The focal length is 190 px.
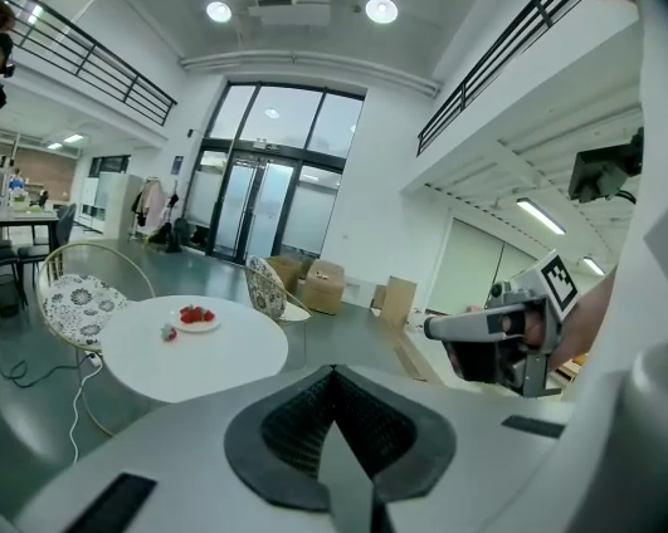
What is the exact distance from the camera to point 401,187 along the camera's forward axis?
11.125 ft

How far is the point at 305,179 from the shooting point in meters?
3.73

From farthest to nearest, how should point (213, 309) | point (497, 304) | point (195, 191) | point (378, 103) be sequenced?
point (195, 191)
point (378, 103)
point (213, 309)
point (497, 304)

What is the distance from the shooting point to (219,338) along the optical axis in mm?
430

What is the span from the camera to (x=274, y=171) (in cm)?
369.0

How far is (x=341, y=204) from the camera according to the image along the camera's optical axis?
3521 millimetres

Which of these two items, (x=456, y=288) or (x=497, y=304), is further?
(x=456, y=288)

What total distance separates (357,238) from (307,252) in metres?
1.07

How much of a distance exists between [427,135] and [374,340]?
11.906 feet

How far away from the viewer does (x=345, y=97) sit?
3495mm

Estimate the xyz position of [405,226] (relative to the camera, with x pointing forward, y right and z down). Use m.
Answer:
(3.540, 1.391, -0.775)

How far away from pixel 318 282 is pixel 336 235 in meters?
1.25

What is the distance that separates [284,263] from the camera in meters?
3.05

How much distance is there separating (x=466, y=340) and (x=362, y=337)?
2277mm

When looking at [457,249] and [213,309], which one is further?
[457,249]

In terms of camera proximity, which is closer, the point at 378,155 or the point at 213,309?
the point at 213,309

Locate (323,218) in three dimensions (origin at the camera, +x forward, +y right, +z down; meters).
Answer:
(3.819, -0.204, -0.994)

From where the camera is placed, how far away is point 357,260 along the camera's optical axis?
3.60m

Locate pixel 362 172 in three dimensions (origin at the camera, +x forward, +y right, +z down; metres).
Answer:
(3.450, 0.559, -1.812)

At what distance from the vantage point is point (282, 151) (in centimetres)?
360.1

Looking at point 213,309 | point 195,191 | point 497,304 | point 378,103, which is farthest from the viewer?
point 195,191

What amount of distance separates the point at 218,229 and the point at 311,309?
287.9 cm

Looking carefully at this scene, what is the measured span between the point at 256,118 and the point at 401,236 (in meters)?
4.13
